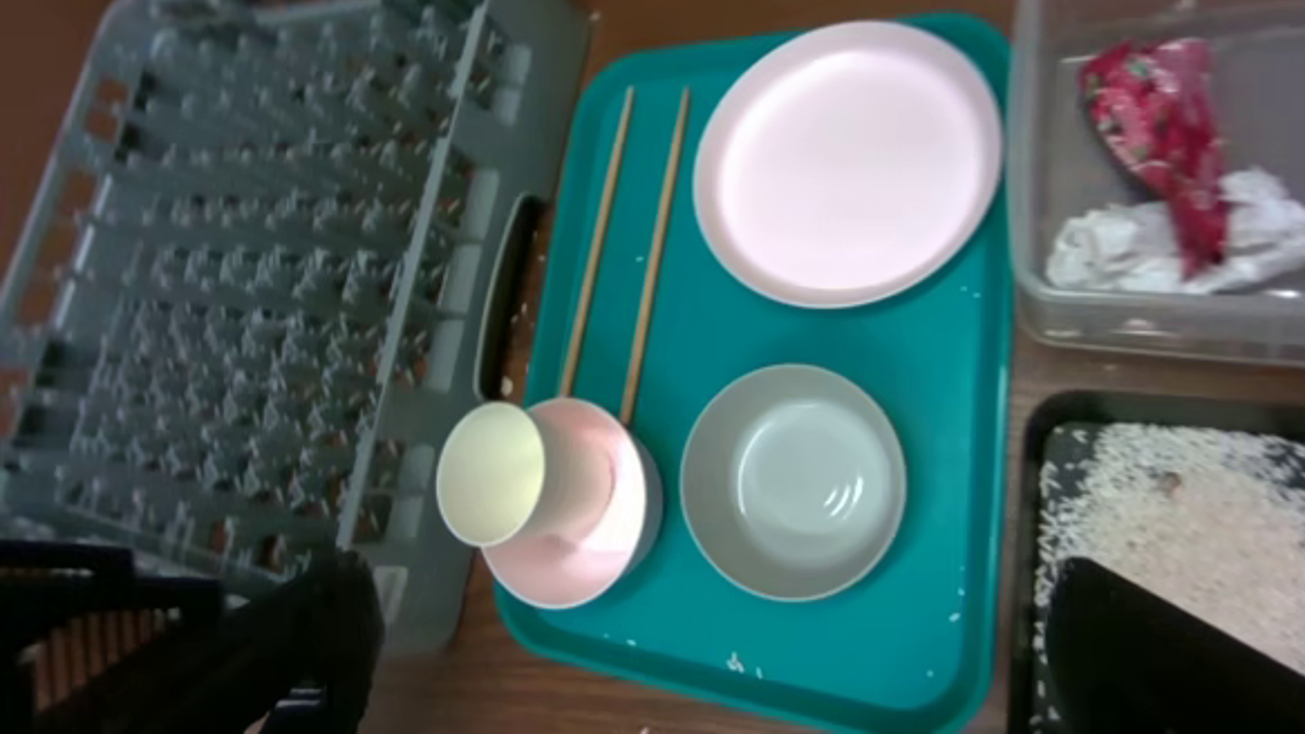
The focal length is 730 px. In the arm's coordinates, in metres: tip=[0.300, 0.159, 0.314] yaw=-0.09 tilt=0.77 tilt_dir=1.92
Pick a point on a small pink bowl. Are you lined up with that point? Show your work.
Small pink bowl: at (554, 569)
Where the gripper would land if lowered straight down: (943, 536)
Error right in the image ≈ -0.219 m
Error up in the image ≈ -0.021 m
Image right, in the arm's axes = (cos(yaw), sin(yaw)) = (cos(-0.09), sin(-0.09)) = (0.996, -0.090)
Image up, in the arm's axes = (-sin(yaw), cos(yaw)) = (0.090, 0.996)
Move = error right × image right + error up × image up = -0.219 × (0.996, -0.090) + (-0.021) × (0.090, 0.996) = (-0.220, -0.001) m
Goal = tip + move = (0.300, 0.159) + (-0.220, -0.001) = (0.080, 0.158) m
Length of the move = √((-0.220)² + (-0.001)²) = 0.220 m
Lined up (within 0.02 m)? 0.220 ≥ 0.02, so no
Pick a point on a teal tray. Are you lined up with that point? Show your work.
Teal tray: at (867, 659)
Where the gripper would land if lowered straight down: (943, 536)
Error right in the image ≈ -0.043 m
Error up in the image ≈ -0.063 m
Image right, in the arm's axes = (cos(yaw), sin(yaw)) = (cos(-0.09), sin(-0.09)) = (0.996, -0.090)
Image up, in the arm's axes = (-sin(yaw), cos(yaw)) = (0.090, 0.996)
Move = error right × image right + error up × image up = -0.043 × (0.996, -0.090) + (-0.063) × (0.090, 0.996) = (-0.048, -0.059) m
Goal = tip + move = (0.300, 0.159) + (-0.048, -0.059) = (0.252, 0.100) m
Length of the move = √((-0.048)² + (-0.059)²) = 0.076 m
Lined up (within 0.02 m)? 0.076 ≥ 0.02, so no
